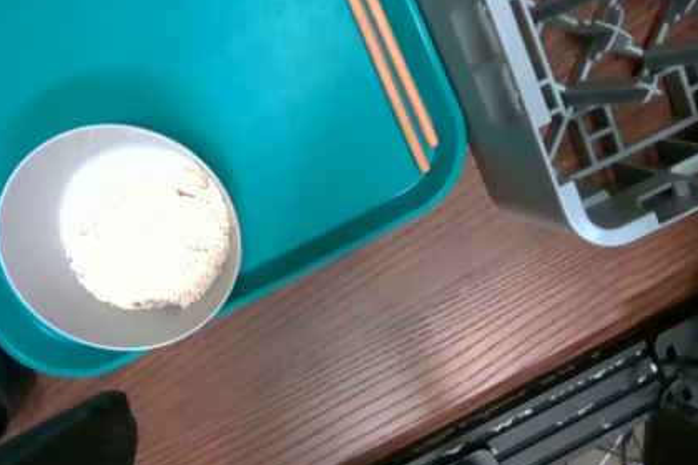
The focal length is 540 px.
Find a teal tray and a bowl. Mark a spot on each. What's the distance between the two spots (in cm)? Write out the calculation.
Teal tray: pixel (54, 30), depth ≈ 29.4 cm
Bowl: pixel (110, 327), depth ≈ 29.8 cm
Difference across the image ≈ 16.7 cm
Depth difference = 29.8 - 29.4 = 0.4 cm
Distance = √(difference across the image² + depth difference²) = √(16.7² + 0.4²) = 16.7 cm
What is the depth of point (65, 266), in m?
0.306
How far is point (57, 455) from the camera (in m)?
0.074
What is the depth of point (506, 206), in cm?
33.9
